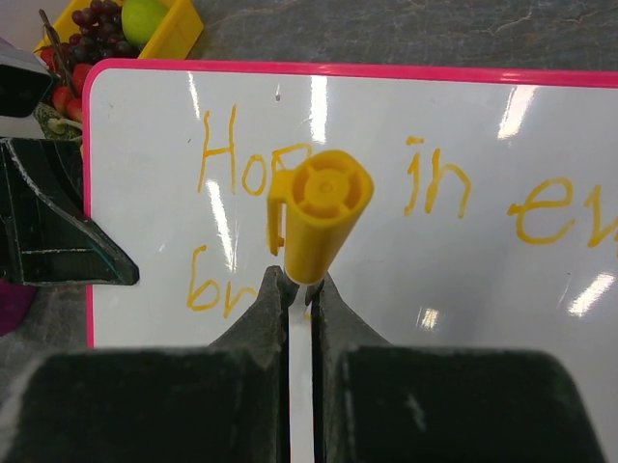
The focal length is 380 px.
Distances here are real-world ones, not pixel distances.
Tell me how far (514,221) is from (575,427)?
14.8 centimetres

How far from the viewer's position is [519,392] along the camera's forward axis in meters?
0.03

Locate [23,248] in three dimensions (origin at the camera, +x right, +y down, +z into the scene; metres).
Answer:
(-0.191, 0.011, 0.251)

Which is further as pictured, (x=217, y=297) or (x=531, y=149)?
(x=217, y=297)

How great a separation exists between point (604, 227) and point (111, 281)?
0.896 feet

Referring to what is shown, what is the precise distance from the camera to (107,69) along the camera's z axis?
0.767 feet

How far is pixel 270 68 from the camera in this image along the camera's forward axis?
19.3 cm

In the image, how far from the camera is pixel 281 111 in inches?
7.68

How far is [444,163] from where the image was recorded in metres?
0.17

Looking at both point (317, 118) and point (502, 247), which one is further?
point (317, 118)

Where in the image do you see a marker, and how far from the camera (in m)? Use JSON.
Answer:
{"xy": [320, 210], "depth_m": 0.060}

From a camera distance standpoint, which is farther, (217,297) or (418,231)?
(217,297)

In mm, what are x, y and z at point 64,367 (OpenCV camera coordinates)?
(-22, 12, 34)

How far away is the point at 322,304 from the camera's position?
0.10m

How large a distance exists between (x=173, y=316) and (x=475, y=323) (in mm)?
181

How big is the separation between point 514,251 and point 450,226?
1.11 inches

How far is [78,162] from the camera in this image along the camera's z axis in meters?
0.28

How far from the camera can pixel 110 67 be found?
0.23 metres
